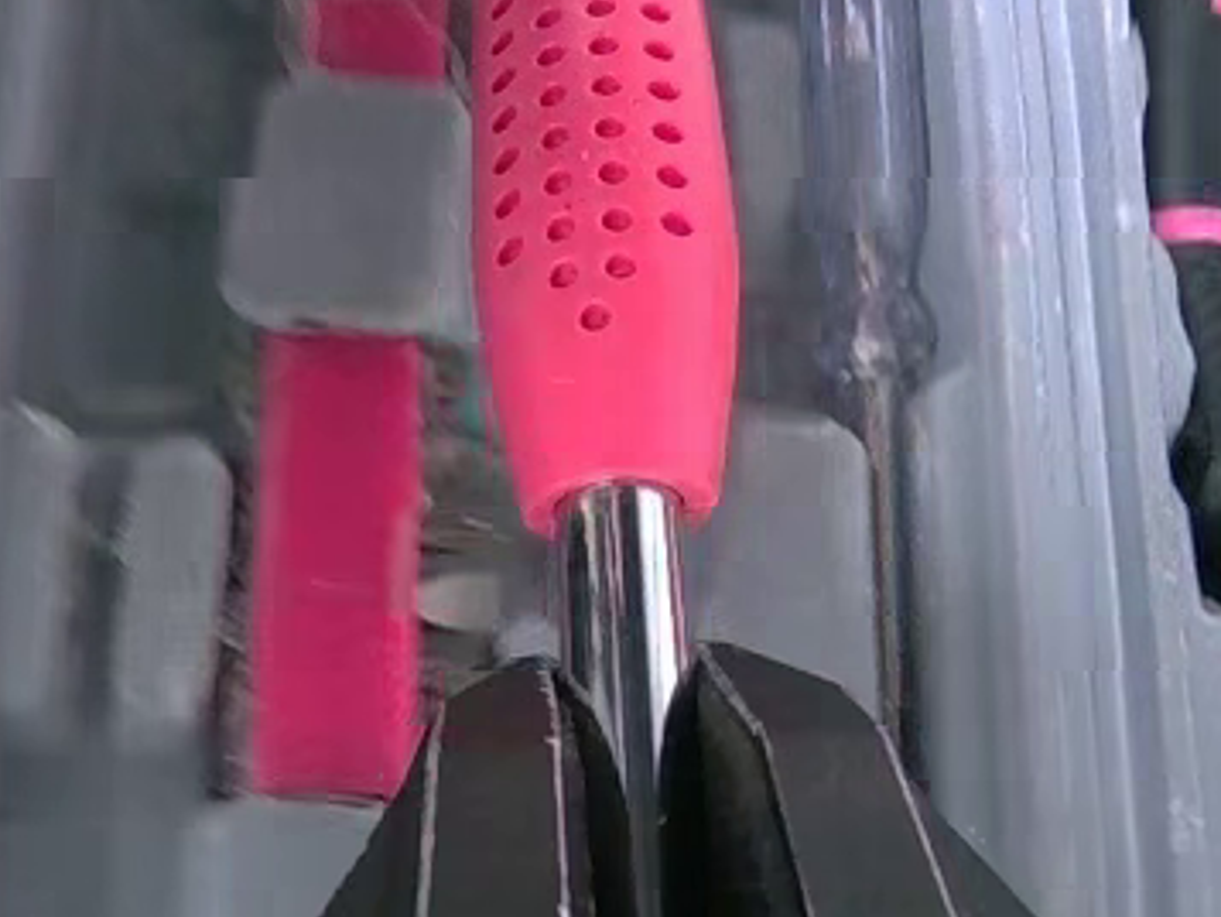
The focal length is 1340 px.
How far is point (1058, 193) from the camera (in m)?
0.141
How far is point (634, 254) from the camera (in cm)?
10.5
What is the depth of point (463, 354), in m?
0.140
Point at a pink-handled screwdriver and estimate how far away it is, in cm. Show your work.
Location: (603, 203)
Opposite edges: (500, 428), (726, 417)
Span in pixels = √((726 − 500)² + (428 − 417)²) = 226 px
Physical span ≈ 1.8 cm
Distance from the camera = focal length × physical span / span in pixels = 1340 × 1.8 / 226 = 10.7 cm
